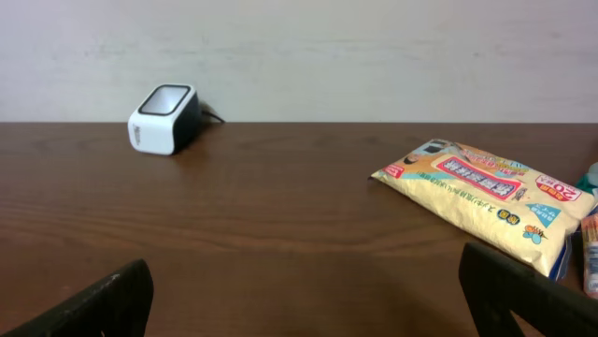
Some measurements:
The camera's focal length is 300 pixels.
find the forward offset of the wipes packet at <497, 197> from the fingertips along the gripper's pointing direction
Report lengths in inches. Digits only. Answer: 8.4
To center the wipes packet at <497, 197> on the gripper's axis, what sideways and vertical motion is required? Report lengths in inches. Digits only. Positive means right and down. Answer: 8.5, 3.7
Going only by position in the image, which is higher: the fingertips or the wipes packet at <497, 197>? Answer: the wipes packet at <497, 197>
